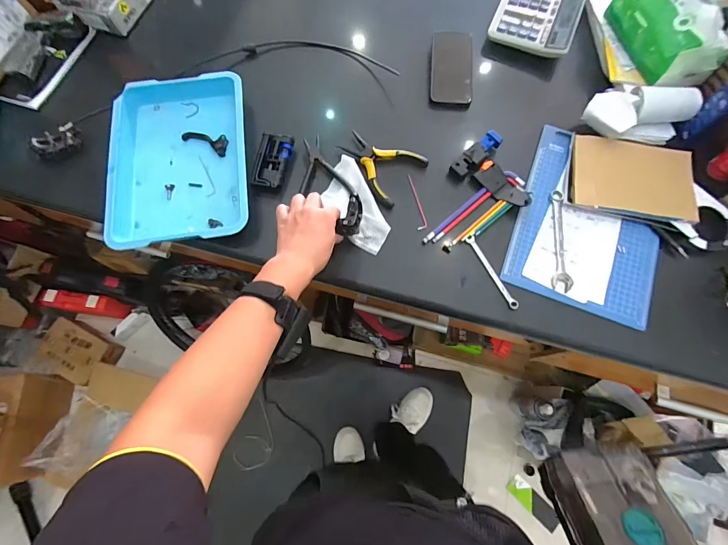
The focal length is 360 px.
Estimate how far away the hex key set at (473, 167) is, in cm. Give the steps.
Opposite edges: (422, 239), (523, 196)
True size across the view ≈ 18.2 cm
Size in the image = √((523 - 422)² + (239 - 196)²) = 110 px
Distance from the camera = focal length · true size / size in the image = 360 · 18.2 / 110 = 59.6 cm
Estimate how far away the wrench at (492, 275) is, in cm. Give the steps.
Opposite edges: (467, 237), (516, 309)
True size across the view ≈ 13.8 cm
Size in the image = √((516 - 467)² + (309 - 237)²) = 87 px
Distance from the camera = focal length · true size / size in the image = 360 · 13.8 / 87 = 57.1 cm
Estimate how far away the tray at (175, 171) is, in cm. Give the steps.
Opposite edges: (177, 78), (177, 240)
True size across the view ≈ 28.0 cm
Size in the image = 240 - 78 = 162 px
Distance from the camera = focal length · true size / size in the image = 360 · 28.0 / 162 = 62.2 cm
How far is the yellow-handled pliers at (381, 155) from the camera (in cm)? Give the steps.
Opposite edges: (338, 147), (428, 163)
True size across the view ≈ 15.8 cm
Size in the image = √((428 - 338)² + (163 - 147)²) = 91 px
Distance from the camera = focal length · true size / size in the image = 360 · 15.8 / 91 = 62.5 cm
